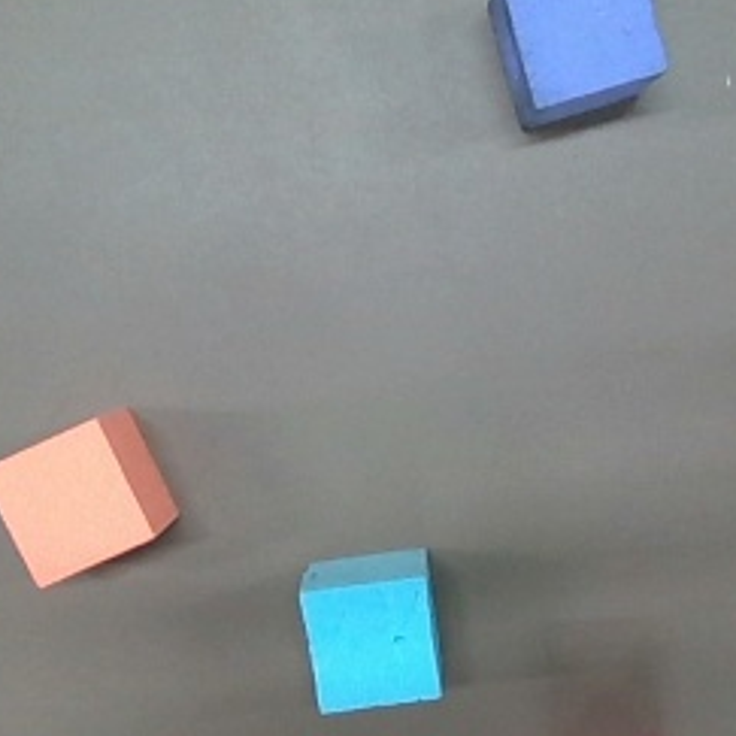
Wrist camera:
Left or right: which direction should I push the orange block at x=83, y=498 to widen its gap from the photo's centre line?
left

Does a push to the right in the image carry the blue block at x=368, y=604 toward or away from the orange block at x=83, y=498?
away from

